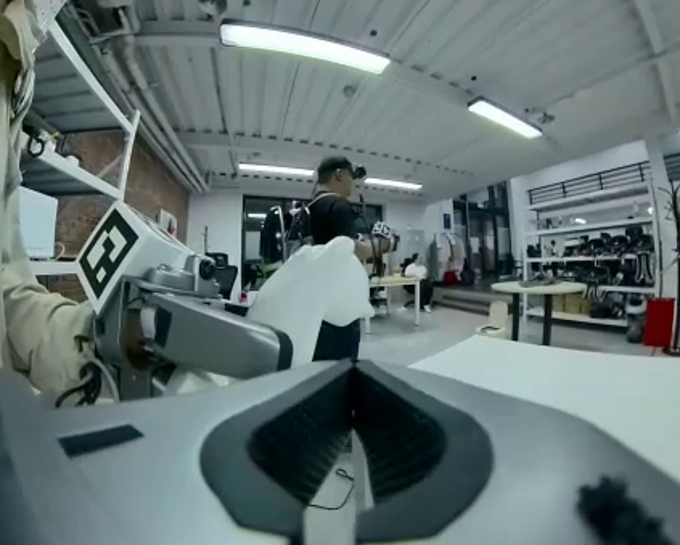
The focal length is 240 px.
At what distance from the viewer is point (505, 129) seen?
2541mm

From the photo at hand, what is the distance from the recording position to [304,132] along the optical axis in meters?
3.05

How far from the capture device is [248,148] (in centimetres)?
315.6

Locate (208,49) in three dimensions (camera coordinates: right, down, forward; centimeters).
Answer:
(-121.9, -191.3, 147.2)

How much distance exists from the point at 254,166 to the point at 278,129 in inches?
30.87

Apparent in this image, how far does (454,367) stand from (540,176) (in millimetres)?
5563

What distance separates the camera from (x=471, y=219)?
4.52 meters

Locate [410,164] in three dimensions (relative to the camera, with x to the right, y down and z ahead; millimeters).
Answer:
(1265, -1920, 3948)

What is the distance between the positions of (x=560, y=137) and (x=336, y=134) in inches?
136.66

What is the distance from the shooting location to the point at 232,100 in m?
2.27

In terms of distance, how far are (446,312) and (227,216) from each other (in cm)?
446.3

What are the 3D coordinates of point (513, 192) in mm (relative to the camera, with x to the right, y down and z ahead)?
(3647, -1610, 4179)

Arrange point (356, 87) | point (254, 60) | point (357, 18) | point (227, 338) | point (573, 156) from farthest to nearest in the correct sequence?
point (573, 156) → point (356, 87) → point (254, 60) → point (357, 18) → point (227, 338)

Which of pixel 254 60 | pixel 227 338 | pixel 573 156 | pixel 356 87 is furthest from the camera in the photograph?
pixel 573 156

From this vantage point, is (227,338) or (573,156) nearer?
(227,338)

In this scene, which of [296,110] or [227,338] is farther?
[296,110]

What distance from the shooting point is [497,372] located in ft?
1.80

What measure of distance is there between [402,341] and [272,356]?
10.193 feet

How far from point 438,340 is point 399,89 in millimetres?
3005

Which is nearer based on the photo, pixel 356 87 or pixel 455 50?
pixel 455 50

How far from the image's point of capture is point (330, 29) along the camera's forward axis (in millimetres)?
1373

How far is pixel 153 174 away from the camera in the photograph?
8.926 ft

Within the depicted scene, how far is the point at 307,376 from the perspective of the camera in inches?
3.79
